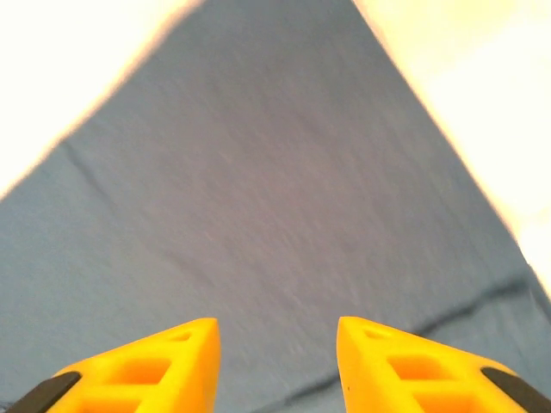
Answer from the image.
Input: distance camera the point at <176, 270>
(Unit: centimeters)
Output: Approximately 23.3 cm.
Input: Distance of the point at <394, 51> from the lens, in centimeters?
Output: The depth is 16.9 cm.
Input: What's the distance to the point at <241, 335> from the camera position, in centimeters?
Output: I'd estimate 23.0 cm.
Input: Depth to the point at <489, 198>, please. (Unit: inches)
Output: I'd estimate 6.8 in.
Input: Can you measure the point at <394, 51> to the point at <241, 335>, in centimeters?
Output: Just about 19.5 cm.
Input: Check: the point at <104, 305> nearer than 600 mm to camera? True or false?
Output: True.
